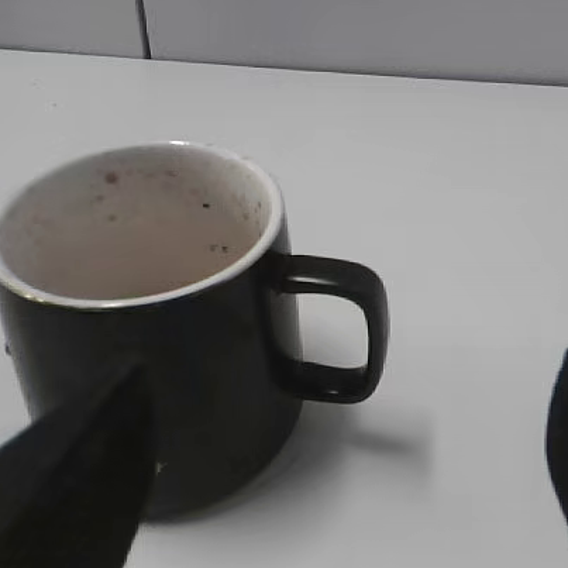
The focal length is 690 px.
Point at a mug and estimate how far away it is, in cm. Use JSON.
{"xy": [143, 255], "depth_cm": 24.3}
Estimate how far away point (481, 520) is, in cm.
22.3
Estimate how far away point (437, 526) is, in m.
0.220
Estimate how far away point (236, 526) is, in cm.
21.8
